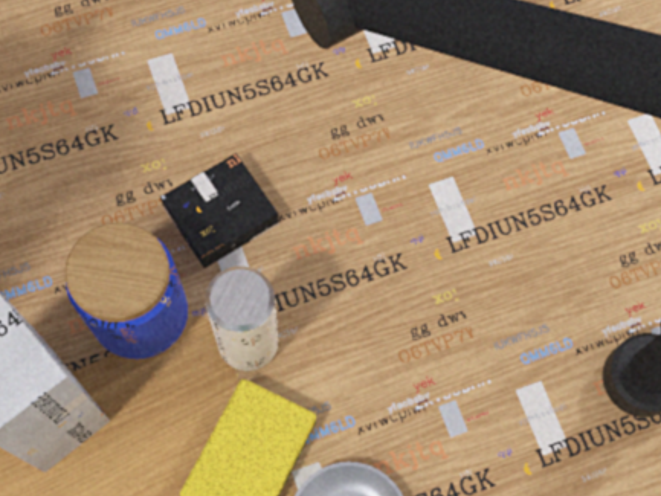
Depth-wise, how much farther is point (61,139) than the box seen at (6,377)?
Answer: 9.9 inches.
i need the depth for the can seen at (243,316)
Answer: 29.8 inches.
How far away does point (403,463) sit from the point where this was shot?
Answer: 33.6 inches.
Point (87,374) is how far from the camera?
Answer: 34.4 inches.
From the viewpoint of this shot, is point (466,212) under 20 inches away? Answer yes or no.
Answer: No.
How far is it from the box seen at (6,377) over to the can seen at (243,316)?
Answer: 6.8 inches.
